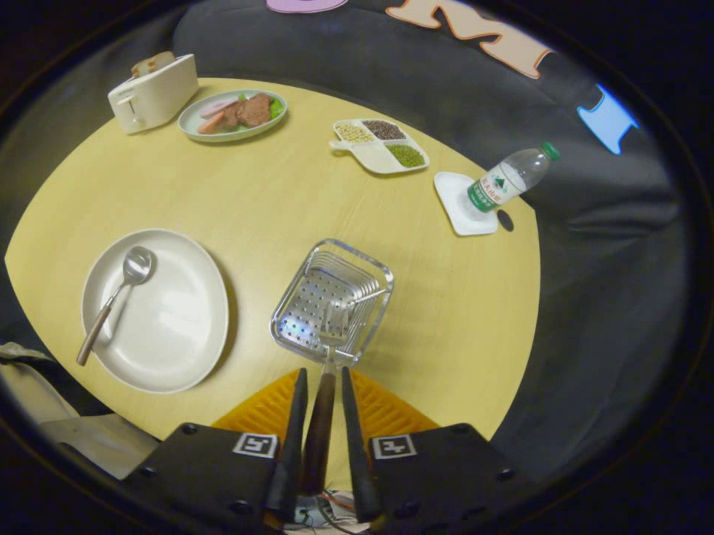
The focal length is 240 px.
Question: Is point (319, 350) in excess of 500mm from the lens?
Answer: No

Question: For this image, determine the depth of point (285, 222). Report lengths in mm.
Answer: 304mm

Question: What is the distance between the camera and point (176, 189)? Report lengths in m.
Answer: 0.27m

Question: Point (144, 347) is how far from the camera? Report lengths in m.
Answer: 0.19m

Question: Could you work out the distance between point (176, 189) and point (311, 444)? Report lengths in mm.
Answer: 384mm

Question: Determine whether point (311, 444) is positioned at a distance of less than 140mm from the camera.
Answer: Yes

